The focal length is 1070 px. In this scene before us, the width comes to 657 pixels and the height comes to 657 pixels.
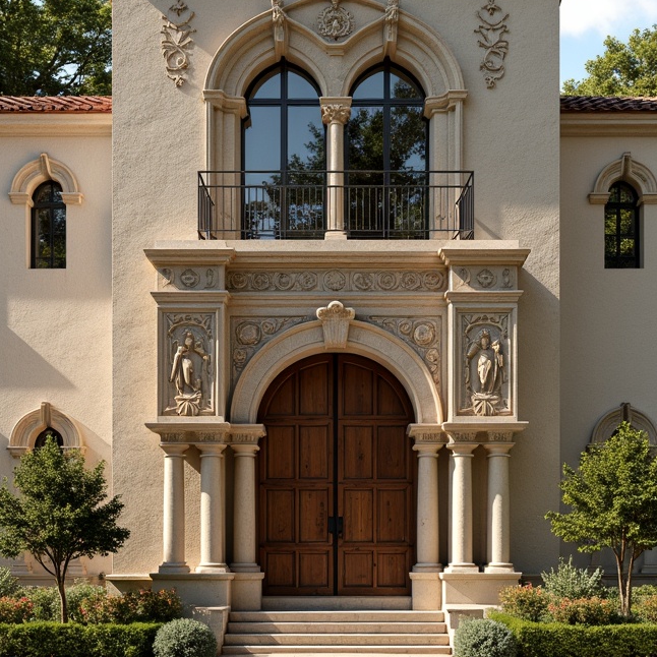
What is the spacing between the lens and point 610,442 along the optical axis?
15.7m

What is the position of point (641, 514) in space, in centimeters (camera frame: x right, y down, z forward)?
(448, 266, 1531)

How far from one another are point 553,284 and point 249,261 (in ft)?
16.4

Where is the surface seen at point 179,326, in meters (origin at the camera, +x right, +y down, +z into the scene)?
(-2.32, -0.03, 16.67)

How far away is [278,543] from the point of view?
17.4 meters

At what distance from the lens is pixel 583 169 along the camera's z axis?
18.8m

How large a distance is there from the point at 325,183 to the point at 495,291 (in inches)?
140

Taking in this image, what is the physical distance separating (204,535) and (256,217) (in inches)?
207

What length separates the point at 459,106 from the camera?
1755 centimetres

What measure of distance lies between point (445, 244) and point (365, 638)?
20.2 ft

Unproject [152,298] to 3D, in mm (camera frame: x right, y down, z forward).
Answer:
(-2864, -489, 17353)

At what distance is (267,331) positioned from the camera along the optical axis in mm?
17148

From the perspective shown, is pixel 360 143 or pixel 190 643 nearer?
pixel 190 643

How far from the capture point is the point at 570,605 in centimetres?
1521

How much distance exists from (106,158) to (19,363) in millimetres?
3906

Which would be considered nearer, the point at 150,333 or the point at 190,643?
the point at 190,643

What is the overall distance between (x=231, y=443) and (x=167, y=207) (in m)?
4.04

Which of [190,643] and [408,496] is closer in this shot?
[190,643]

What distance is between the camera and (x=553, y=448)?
17307mm

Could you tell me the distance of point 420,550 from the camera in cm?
1689

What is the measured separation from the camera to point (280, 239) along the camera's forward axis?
17673 millimetres
